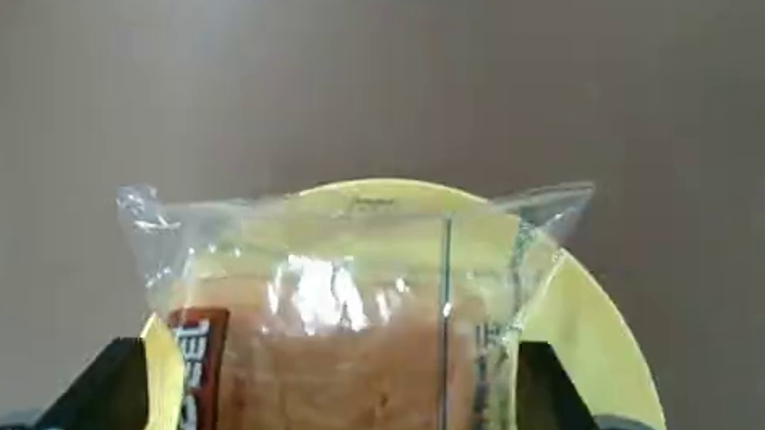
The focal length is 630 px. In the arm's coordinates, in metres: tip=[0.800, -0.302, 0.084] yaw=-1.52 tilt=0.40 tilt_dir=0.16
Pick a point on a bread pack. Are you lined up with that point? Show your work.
Bread pack: at (333, 380)
Where the gripper would land: (335, 349)
Gap right in the image: about 0.000 m
Gap up in the image: about -0.007 m
Image right, in the arm's axes = (cos(yaw), sin(yaw)) = (cos(-1.52), sin(-1.52)) = (0.051, -0.999)
Image up, in the arm's axes = (-sin(yaw), cos(yaw)) = (0.999, 0.051)
Move = gap right * image right + gap up * image up = 0.000 * (0.051, -0.999) + (-0.007) * (0.999, 0.051) = (-0.007, 0.000) m
Goal = tip + move = (0.800, -0.302) + (-0.007, 0.000) = (0.793, -0.302) m
Distance to move = sqrt((-0.007)^2 + 0.000^2) = 0.007 m
Lined up (within 0.02 m)? 0.007 < 0.02, so yes
